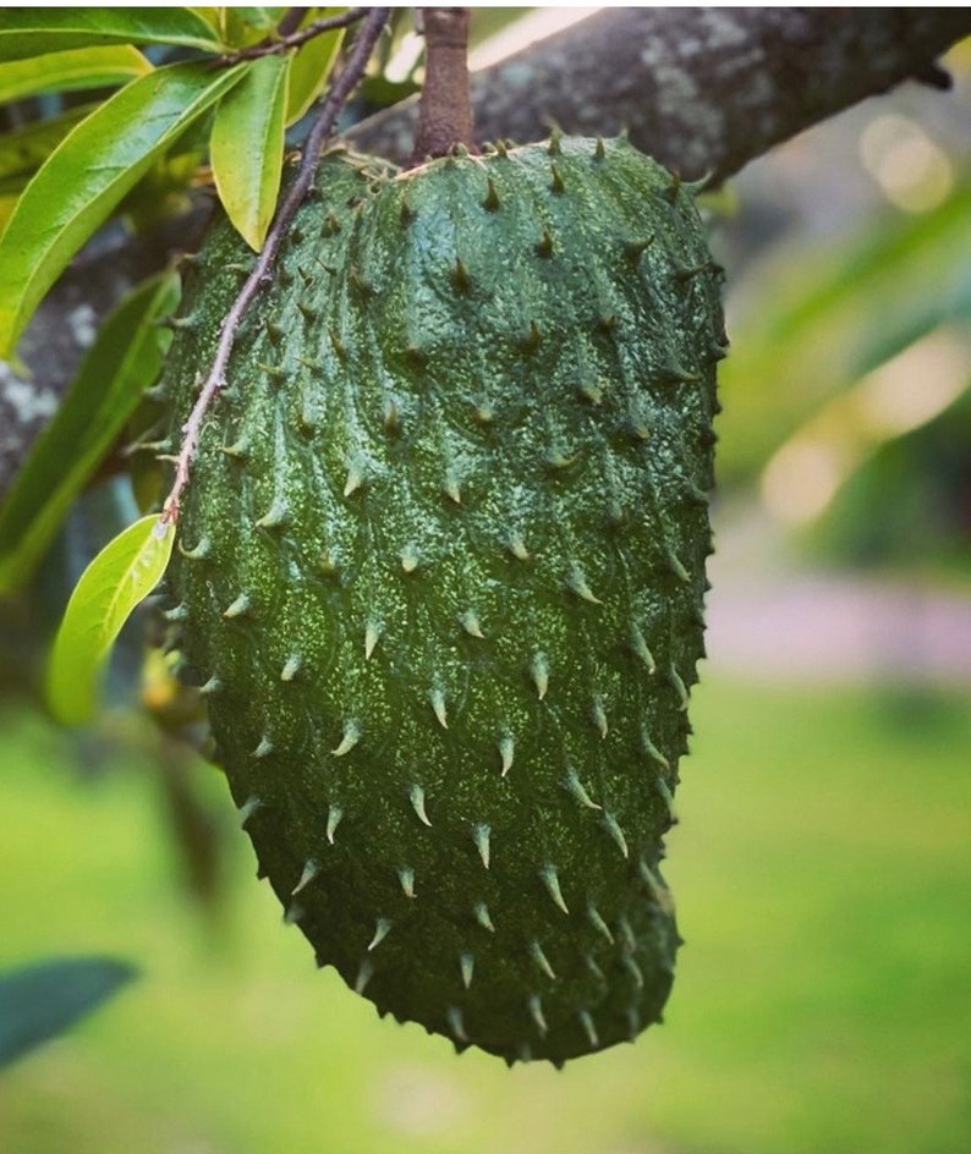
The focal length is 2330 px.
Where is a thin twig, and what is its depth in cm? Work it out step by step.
Location: (295, 37)
Edge pixels: (221, 62), (372, 10)
Apparent size = √((372 − 221)² + (62 − 10)²) = 160 px
Physical size ≈ 3.8 cm
Depth = focal length × physical size / apparent size = 2330 × 3.8 / 160 = 55.3 cm
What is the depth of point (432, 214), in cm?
51.2
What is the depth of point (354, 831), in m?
0.51
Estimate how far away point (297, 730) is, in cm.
50.7
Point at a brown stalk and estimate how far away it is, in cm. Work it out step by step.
Location: (444, 84)
Edge pixels: (440, 155), (448, 9)
Apparent size = √((448 − 440)² + (155 − 9)²) = 146 px
Physical size ≈ 3.5 cm
Depth = focal length × physical size / apparent size = 2330 × 3.5 / 146 = 55.9 cm
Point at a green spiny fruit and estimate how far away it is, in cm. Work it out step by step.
Location: (462, 578)
Edge pixels: (455, 160), (470, 1040)
Apparent size = √((470 − 455)² + (1040 − 160)²) = 880 px
Physical size ≈ 19.2 cm
Depth = focal length × physical size / apparent size = 2330 × 19.2 / 880 = 50.8 cm
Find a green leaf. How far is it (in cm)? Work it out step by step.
Location: (103, 614)
Edge pixels: (54, 714), (154, 514)
Apparent size = √((154 − 54)² + (714 − 514)²) = 224 px
Physical size ≈ 4.9 cm
Depth = focal length × physical size / apparent size = 2330 × 4.9 / 224 = 51.0 cm
